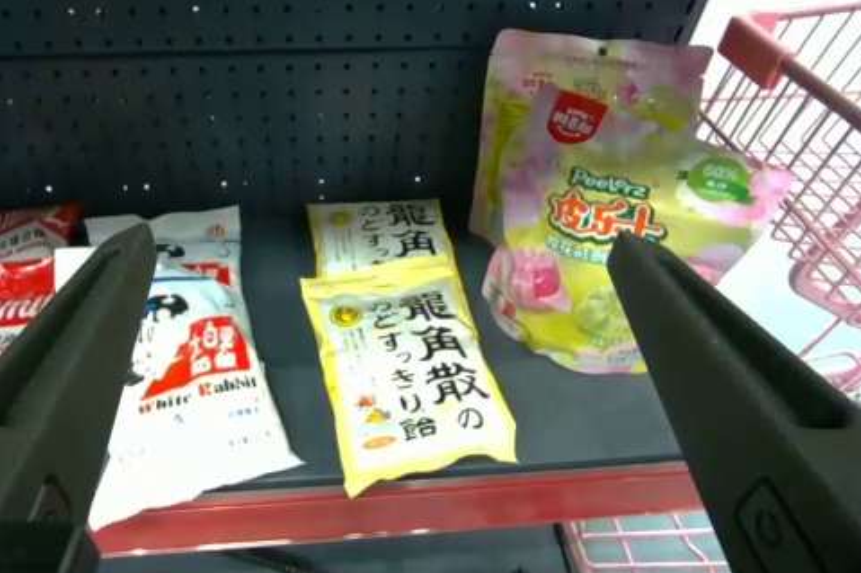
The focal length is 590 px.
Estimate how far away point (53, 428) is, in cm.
8.1
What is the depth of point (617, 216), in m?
0.341
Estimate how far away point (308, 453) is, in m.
0.357
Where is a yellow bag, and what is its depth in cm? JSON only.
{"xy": [421, 410], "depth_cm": 36.2}
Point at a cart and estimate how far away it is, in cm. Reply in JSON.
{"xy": [813, 101], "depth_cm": 34.9}
